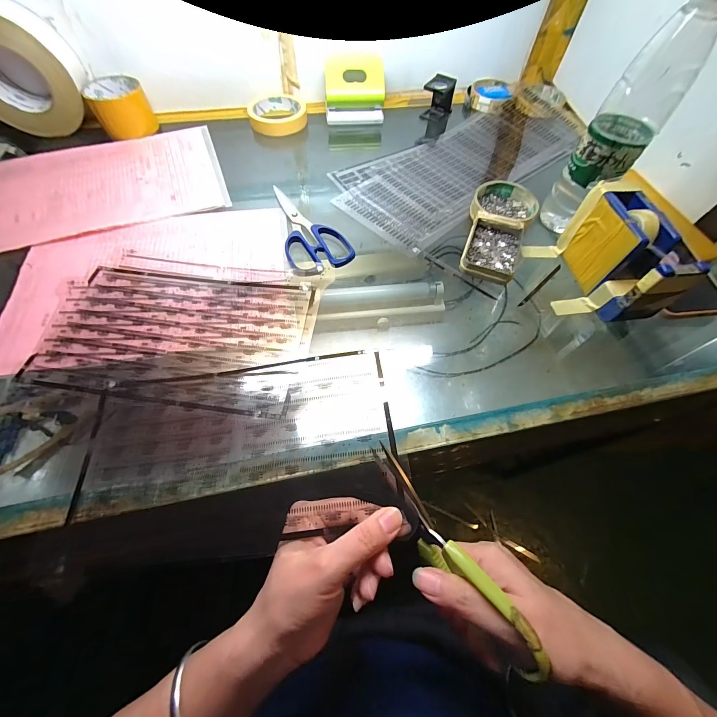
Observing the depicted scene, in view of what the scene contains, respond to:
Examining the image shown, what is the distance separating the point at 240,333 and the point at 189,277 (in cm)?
10.4

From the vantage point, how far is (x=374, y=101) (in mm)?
536

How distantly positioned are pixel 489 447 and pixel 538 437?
0.153 m

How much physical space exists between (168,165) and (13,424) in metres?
0.430

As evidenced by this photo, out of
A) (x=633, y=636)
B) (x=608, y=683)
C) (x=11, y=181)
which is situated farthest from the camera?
(x=633, y=636)

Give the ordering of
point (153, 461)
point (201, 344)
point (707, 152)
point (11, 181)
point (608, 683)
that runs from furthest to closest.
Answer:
point (11, 181)
point (707, 152)
point (201, 344)
point (153, 461)
point (608, 683)

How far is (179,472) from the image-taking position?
0.858 feet

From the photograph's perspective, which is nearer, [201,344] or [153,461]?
[153,461]

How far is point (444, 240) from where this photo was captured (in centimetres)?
60.5

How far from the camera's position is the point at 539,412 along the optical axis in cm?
30.1

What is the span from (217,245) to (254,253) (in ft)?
0.164

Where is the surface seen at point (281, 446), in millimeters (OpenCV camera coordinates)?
(-63, 71, 254)

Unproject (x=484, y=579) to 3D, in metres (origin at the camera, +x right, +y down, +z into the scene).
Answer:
(0.078, 0.136, 0.194)

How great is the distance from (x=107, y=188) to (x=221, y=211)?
0.565 feet

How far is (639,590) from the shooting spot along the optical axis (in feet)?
2.788

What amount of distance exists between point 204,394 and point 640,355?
0.688 meters

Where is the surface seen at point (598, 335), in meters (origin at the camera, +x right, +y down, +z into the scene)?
(0.422, -0.041, 0.553)

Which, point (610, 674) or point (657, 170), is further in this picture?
point (657, 170)

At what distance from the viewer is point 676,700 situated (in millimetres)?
185

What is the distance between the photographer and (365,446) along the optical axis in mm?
249

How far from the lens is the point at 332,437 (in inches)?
9.94

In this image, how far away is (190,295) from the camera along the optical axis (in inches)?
13.80
